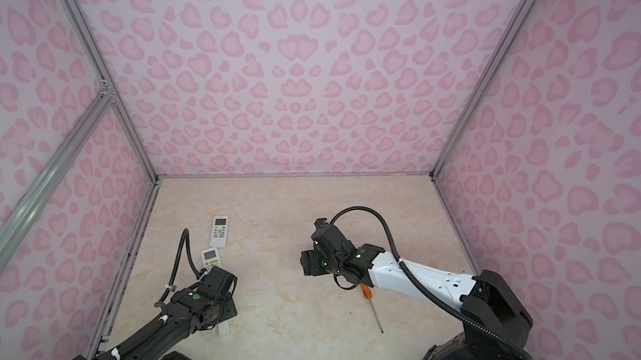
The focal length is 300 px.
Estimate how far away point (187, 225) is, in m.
1.073
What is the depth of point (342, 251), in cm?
66.4
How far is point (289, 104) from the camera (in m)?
1.028
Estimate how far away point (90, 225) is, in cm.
88.1
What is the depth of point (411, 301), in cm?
89.5
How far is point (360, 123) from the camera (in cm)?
108.8
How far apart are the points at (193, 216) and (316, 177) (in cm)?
51.4
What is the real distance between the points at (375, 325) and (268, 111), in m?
0.766
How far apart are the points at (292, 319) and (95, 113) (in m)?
0.820
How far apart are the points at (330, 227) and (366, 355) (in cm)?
40.3
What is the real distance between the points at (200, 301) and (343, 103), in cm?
79.1
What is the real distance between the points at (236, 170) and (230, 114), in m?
0.269
